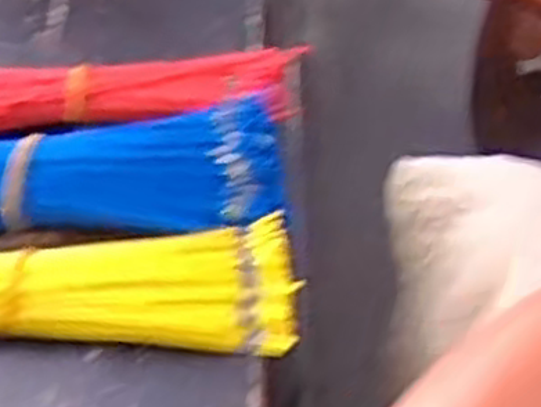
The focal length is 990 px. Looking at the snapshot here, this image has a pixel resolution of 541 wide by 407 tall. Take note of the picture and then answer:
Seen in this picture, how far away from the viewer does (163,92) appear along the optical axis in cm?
65.9

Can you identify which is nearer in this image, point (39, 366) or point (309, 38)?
point (39, 366)

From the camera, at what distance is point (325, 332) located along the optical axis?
1103 mm

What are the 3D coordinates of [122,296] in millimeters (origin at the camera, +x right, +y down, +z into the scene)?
(-80, 51, 548)

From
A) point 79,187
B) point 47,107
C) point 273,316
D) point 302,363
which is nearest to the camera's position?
point 273,316

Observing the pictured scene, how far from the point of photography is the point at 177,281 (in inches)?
21.64

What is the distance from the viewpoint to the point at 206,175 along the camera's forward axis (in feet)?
1.940

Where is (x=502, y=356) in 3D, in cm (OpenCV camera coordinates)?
(9.0, 5.9, 37.8)

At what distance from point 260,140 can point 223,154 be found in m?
0.024

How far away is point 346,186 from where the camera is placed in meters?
1.510

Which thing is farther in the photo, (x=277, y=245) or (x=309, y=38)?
(x=309, y=38)

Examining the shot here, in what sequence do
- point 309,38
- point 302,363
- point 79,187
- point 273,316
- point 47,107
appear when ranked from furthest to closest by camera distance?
point 309,38, point 302,363, point 47,107, point 79,187, point 273,316

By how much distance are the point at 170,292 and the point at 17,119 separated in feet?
0.620

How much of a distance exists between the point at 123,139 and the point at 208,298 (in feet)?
0.402

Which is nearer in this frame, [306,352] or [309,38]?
[306,352]

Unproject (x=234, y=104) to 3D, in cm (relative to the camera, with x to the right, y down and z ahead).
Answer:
(-2.3, -6.4, 64.9)

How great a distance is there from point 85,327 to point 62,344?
0.016 meters

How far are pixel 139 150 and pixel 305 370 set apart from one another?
550mm

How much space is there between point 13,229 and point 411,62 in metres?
1.316

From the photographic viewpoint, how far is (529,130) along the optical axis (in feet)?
4.509

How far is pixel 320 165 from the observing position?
149.7 cm

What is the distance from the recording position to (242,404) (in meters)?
0.514

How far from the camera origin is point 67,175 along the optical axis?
598 millimetres
